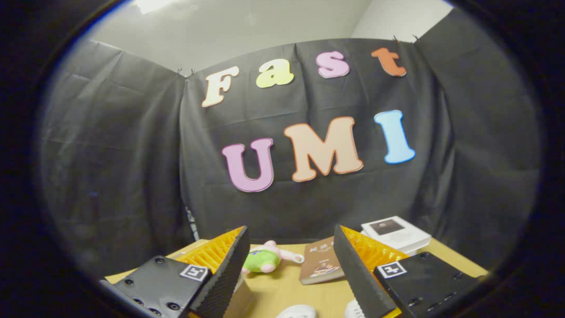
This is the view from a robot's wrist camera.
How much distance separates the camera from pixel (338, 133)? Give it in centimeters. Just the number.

82.4

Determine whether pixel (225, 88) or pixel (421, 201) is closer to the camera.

pixel (421, 201)

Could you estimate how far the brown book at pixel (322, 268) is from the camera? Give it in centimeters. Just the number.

40.8

